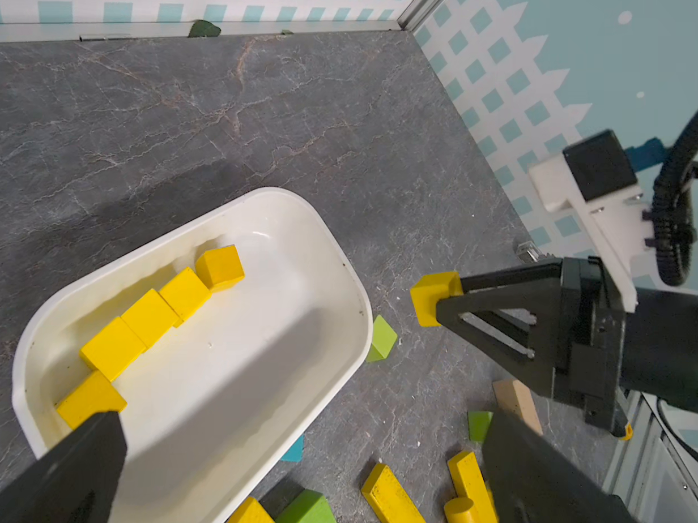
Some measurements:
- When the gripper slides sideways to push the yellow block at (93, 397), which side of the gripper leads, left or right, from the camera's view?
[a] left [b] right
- a
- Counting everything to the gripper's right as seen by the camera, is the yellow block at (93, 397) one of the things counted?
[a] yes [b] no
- b
